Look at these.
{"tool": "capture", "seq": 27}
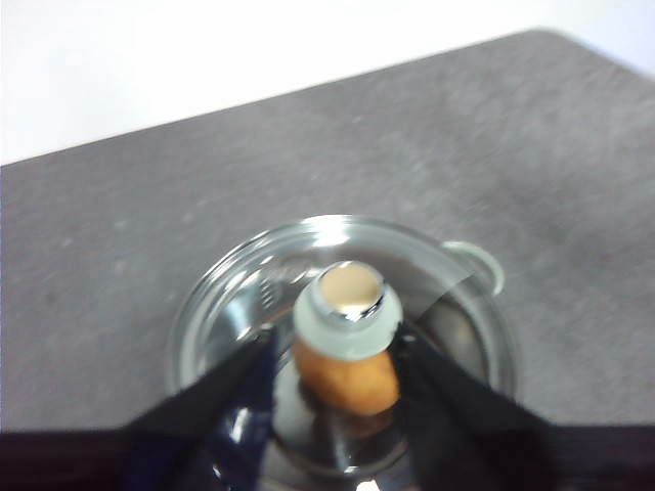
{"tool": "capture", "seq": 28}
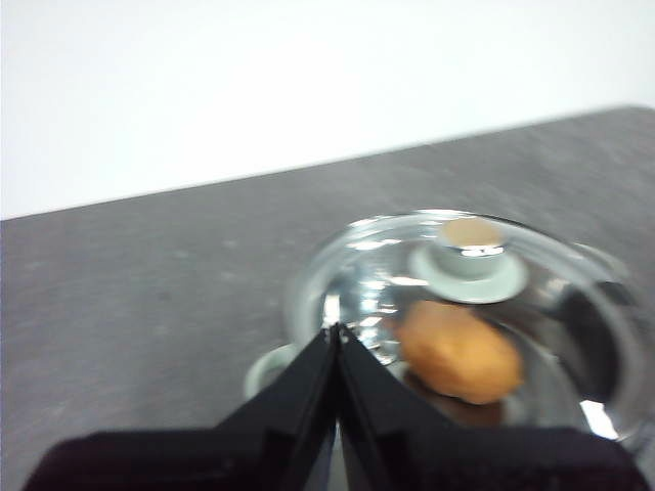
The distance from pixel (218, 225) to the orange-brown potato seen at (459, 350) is 43.2 cm.
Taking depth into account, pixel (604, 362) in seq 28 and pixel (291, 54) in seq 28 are 58.7 cm apart.
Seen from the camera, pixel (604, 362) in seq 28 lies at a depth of 31.5 cm.
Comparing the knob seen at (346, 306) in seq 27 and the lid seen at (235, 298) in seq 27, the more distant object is the lid.
